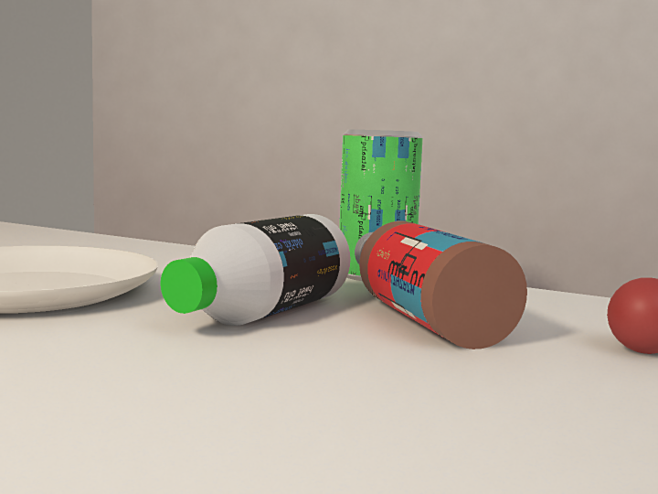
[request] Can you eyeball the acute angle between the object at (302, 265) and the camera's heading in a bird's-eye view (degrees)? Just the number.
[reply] 30
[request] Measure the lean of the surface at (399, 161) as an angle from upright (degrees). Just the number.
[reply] 0
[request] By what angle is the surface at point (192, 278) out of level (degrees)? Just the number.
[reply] 90
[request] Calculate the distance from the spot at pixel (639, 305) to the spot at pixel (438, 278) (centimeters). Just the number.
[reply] 11
